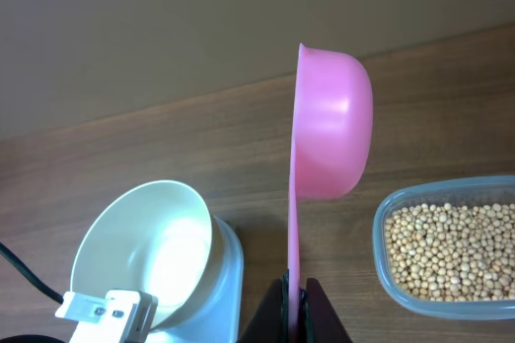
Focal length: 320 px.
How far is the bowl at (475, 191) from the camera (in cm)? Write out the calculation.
True size ≈ 12.1 cm
Edge pixels: (476, 178), (487, 318)
Size in the image = √((487 - 476)² + (318 - 178)²) = 140 px
Distance from the camera = focal length · true size / size in the image = 320 · 12.1 / 140 = 27.7 cm
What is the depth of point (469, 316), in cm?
24.9
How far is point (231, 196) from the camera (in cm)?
46.1
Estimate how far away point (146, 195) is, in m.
0.38
